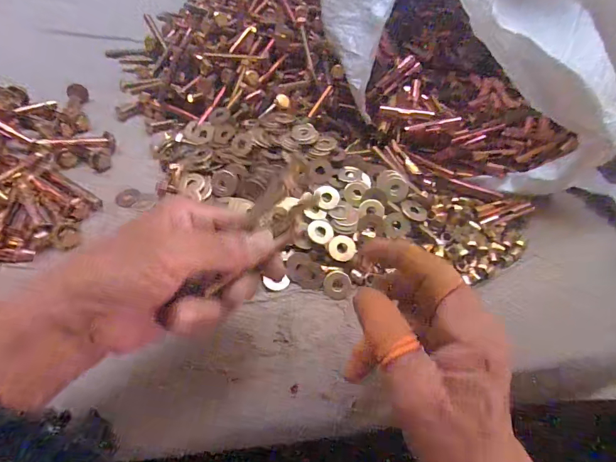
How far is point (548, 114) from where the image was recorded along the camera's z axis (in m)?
0.299

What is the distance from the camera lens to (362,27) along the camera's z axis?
342mm

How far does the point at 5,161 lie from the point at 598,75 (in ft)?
1.580

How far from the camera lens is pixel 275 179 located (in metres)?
0.324

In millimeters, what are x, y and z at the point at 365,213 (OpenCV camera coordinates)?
(47, -15, 319)

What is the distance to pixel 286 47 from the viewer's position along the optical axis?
15.69 inches

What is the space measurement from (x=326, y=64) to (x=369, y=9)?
0.239 feet

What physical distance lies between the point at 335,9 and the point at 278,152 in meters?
0.152

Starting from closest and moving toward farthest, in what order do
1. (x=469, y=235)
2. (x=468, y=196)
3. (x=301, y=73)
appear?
(x=469, y=235) < (x=468, y=196) < (x=301, y=73)

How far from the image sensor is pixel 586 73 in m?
0.283

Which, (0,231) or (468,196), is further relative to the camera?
(468,196)

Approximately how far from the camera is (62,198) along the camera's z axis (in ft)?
1.076

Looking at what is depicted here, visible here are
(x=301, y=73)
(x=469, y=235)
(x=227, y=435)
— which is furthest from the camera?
(x=301, y=73)

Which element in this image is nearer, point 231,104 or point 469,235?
point 469,235

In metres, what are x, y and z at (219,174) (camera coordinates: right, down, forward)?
(-0.072, -0.046, 0.325)

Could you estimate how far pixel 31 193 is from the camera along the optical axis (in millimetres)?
329

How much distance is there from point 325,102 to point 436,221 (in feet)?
0.514

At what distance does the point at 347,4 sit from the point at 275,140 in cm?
14.5

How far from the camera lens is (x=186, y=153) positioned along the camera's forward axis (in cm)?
35.5

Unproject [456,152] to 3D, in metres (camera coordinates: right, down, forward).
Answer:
(0.131, -0.069, 0.342)

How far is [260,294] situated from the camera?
29.3cm

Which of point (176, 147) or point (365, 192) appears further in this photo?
point (176, 147)

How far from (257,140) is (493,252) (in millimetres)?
215
